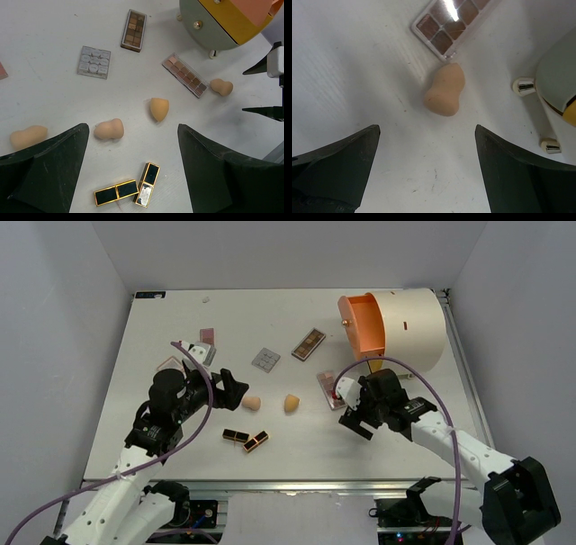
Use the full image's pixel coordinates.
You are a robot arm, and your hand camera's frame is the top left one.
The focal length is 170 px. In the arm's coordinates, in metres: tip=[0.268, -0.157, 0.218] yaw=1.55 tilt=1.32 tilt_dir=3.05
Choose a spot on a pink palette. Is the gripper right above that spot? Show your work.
Pink palette: pixel (185, 75)
Spot straight below the gripper: (106, 160)
Gap right in the image ~ 0.182 m
Gap up in the image ~ 0.219 m
Image right, in the arm's axes = (cos(yaw), sin(yaw)) = (cos(1.55), sin(1.55)) = (0.021, 1.000)
Image up, in the arm's axes = (-sin(yaw), cos(yaw)) = (-1.000, 0.021)
Move = gap right * image right + gap up * image up = 0.182 * (0.021, 1.000) + 0.219 * (-1.000, 0.021) = (-0.215, 0.187) m
New position = tip + move = (0.268, -0.157) + (-0.215, 0.187) = (0.053, 0.030) m
Length of the move = sqrt((-0.215)**2 + 0.187**2) = 0.285 m
Lined up (within 0.02 m)? 0.285 >= 0.02, so no
